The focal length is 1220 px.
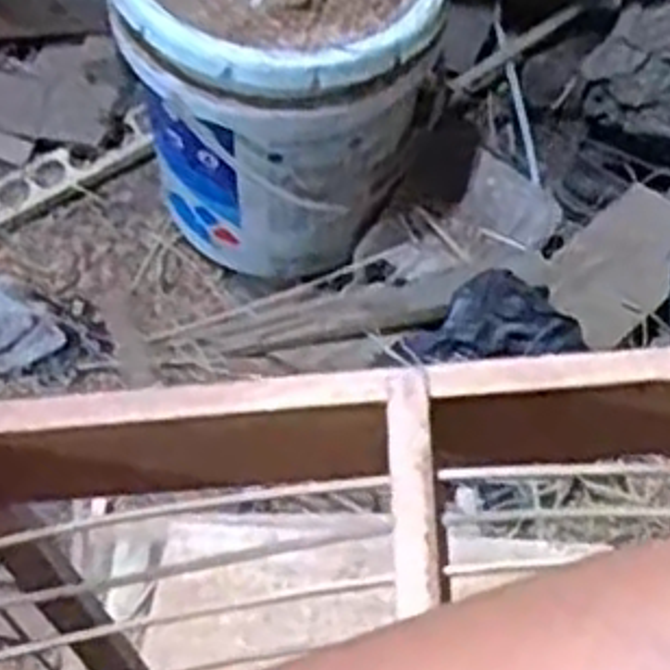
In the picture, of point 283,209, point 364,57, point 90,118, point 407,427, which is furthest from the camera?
point 90,118

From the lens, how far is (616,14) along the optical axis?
1.494 metres

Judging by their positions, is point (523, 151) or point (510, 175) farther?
point (523, 151)

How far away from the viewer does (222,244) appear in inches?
50.90

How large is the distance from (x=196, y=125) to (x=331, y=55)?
0.571ft

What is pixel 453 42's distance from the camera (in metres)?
1.476

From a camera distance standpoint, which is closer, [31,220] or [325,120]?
[325,120]

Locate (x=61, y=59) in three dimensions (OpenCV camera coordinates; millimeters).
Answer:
(-319, -323, 1469)

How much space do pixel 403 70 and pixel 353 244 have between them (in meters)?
0.251

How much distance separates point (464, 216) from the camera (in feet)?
4.120

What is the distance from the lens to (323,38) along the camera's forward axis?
41.66 inches

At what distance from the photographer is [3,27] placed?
1.541 meters

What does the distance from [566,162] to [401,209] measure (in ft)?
0.780

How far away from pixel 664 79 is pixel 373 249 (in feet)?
1.264

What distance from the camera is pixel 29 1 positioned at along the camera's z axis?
4.836 ft

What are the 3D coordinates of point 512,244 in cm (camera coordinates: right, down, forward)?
(18.1, -9.2, 124.1)

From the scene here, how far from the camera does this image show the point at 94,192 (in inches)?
55.27

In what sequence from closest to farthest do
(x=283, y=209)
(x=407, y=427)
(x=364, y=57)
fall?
(x=407, y=427), (x=364, y=57), (x=283, y=209)

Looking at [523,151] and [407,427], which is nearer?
[407,427]

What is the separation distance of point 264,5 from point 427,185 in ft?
0.922

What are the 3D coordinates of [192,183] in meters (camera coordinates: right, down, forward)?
(-0.142, -0.152, 1.245)

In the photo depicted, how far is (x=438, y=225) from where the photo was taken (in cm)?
124.8

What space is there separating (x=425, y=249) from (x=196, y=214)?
240 mm
